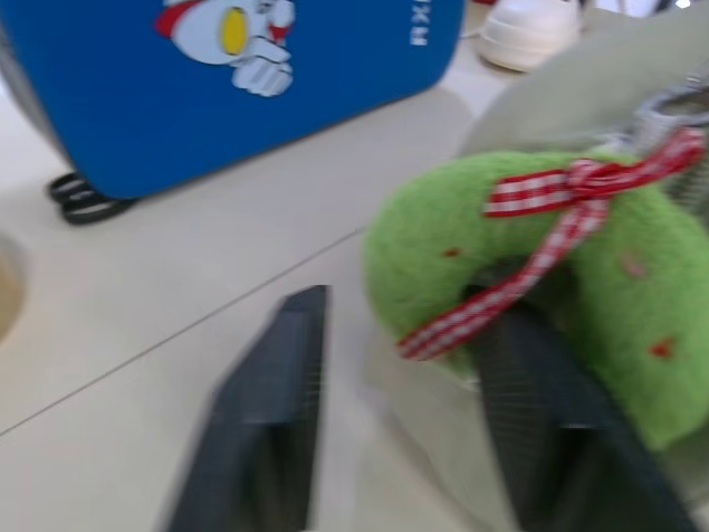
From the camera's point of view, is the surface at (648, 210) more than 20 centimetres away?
no
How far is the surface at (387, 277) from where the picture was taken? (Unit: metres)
0.094 metres, roughly.
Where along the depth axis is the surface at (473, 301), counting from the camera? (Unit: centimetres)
Around 8.8 centimetres.
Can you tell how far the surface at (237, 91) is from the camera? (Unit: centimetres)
Roughly 29.4 centimetres from the viewpoint.
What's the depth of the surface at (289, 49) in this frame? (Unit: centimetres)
It's 30.3 centimetres away.
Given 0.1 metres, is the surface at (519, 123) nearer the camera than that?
yes
